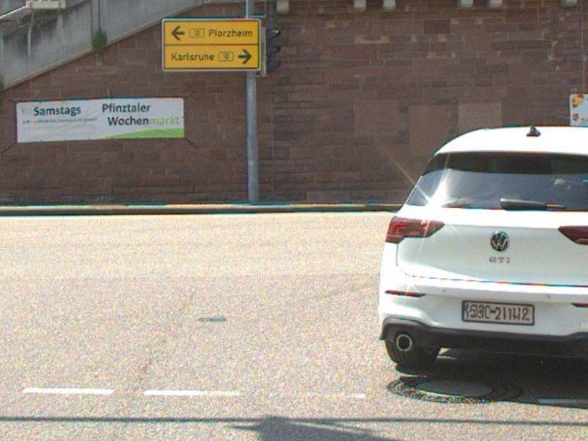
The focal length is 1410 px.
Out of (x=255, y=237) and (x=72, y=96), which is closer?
(x=255, y=237)

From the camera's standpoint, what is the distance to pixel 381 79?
2947cm

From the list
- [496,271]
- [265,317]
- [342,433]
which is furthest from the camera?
[265,317]

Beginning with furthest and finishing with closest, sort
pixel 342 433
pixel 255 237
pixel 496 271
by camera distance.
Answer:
1. pixel 255 237
2. pixel 496 271
3. pixel 342 433

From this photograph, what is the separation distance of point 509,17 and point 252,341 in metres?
20.9

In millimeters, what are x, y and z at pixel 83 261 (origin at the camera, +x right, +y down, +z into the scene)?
(-2265, 418, 15246)

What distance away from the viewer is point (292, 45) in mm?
29405

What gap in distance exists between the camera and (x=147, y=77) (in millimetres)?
29132

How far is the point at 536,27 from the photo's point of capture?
29453 millimetres

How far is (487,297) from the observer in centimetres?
780

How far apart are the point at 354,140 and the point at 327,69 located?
1528 millimetres

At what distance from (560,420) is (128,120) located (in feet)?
74.7

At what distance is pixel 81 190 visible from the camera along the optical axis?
1163 inches

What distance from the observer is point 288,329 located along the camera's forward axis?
33.4 ft

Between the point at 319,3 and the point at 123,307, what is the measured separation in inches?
738

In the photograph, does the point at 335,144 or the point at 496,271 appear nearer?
the point at 496,271

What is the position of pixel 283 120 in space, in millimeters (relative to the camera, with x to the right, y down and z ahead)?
(-228, -2000, 29438)

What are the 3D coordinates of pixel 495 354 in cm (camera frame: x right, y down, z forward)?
(111, 70, 783)

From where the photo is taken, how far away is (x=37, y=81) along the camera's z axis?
29433 mm

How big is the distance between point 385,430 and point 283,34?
22510 millimetres

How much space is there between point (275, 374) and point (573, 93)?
875 inches

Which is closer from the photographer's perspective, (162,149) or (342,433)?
(342,433)

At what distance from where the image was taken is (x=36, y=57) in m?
29.3
